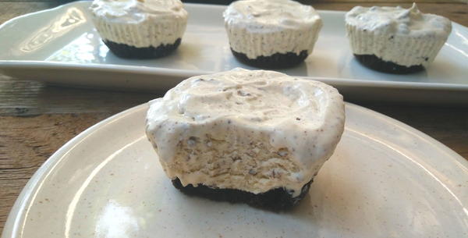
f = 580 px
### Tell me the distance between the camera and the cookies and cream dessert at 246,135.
200 millimeters

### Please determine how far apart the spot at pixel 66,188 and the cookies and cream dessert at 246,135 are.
68 millimeters

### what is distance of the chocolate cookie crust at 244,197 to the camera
215 millimeters

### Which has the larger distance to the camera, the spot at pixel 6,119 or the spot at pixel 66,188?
The spot at pixel 6,119

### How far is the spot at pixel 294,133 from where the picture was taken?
197 millimeters

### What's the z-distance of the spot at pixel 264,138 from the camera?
199 millimeters

